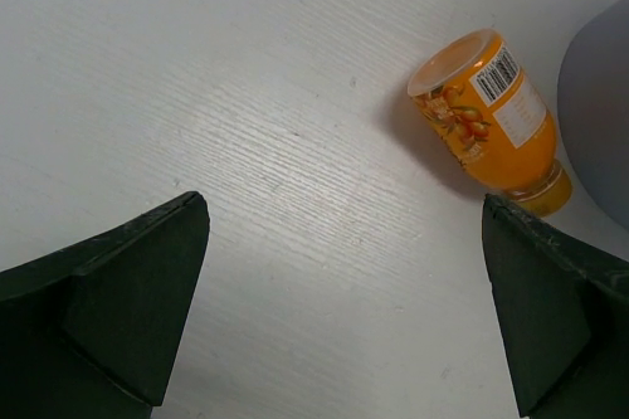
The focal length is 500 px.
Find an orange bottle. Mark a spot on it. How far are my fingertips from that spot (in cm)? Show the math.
Where the fingertips would meet: at (342, 205), depth ~ 14.9 cm
Orange bottle: at (477, 97), depth ~ 26.1 cm
Forward = object depth - fingertip depth = 26.1 - 14.9 = 11.2 cm
Right of the fingertips ~ 6.7 cm
Down from the fingertips ~ -4.4 cm
Total distance = sqrt(forward**2 + right**2 + down**2) = sqrt(11.2**2 + 6.7**2 + (-4.4)**2) = 13.8 cm
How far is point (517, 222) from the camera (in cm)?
11.7
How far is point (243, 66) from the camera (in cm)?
29.9
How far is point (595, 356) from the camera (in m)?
0.077
